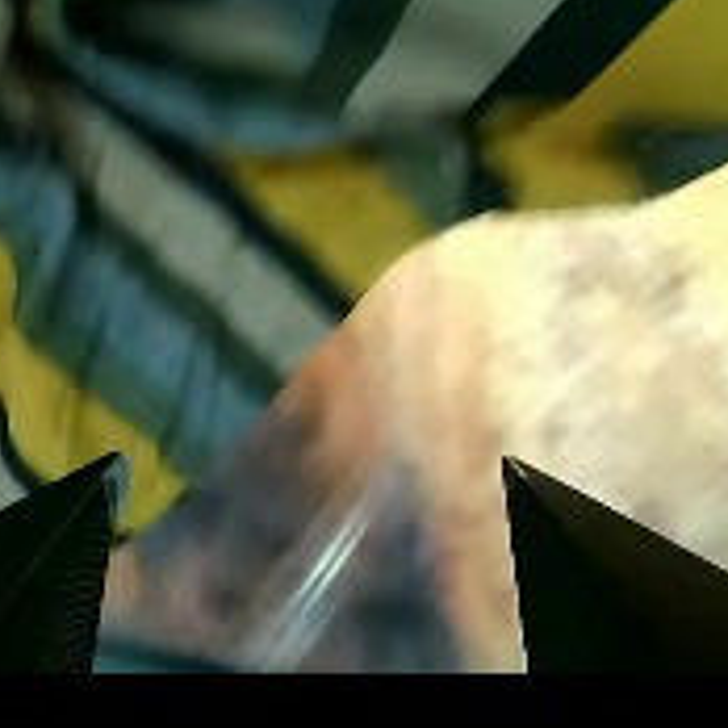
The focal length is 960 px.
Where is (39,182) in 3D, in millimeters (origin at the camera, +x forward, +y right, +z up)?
(270, -93, 52)

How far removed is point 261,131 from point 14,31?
78mm

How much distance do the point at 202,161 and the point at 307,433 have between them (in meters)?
0.08

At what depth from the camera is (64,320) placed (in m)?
0.28

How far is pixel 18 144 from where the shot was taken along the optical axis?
0.27 metres

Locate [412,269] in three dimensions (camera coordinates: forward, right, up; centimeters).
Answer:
(24.0, 1.2, 2.3)

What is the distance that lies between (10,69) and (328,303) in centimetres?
11.1

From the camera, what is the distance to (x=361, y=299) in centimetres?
24.6

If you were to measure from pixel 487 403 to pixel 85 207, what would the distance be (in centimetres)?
12.5

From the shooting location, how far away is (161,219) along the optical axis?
0.26 meters

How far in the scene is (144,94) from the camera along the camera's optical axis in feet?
0.83

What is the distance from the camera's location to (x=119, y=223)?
0.869 feet

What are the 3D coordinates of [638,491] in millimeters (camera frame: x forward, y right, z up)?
(234, 65, -31)

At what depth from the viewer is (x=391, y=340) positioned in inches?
9.68

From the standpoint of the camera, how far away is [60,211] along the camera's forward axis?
10.66 inches

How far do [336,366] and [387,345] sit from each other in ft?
0.05

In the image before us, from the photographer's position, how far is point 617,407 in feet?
0.76
